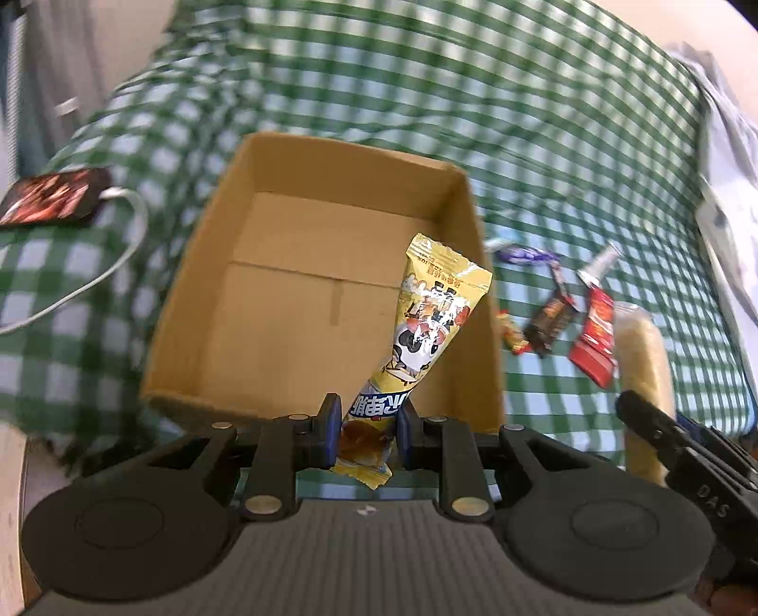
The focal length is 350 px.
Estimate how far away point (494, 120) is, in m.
0.525
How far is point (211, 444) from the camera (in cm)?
8.1
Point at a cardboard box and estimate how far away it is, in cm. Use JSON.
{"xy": [277, 315], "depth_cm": 37.7}
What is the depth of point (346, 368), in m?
0.364
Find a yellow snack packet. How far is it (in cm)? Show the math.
Pixel: (440, 289)
Endpoints: (345, 474), (456, 252)
Span in the image = sqrt((456 - 345)**2 + (474 - 252)**2) = 248 px
Real span ~ 10.0 cm
Depth = focal length * real span / span in the image = 350 * 10.0 / 248 = 14.1 cm
